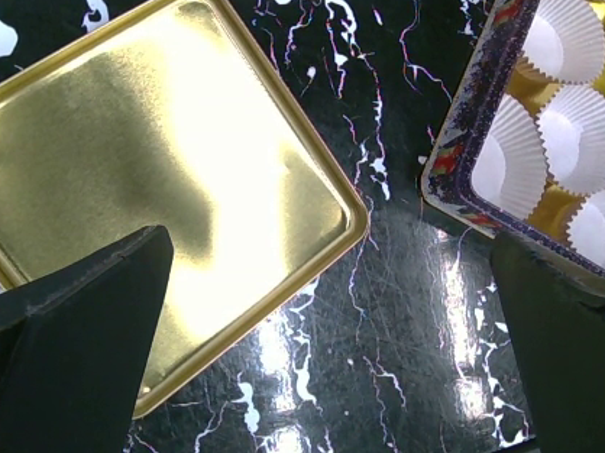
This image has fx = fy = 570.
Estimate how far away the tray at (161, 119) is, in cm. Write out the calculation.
Real size ~ 17.8 cm
Edge pixels: (48, 58), (250, 327)
Apparent size = sqrt((250 - 48)**2 + (327 - 58)**2) = 336 px
Depth = focal length * real size / apparent size = 570 * 17.8 / 336 = 30.2 cm
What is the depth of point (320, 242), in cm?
33.4
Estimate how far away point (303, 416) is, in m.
0.33
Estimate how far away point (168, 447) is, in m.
0.30
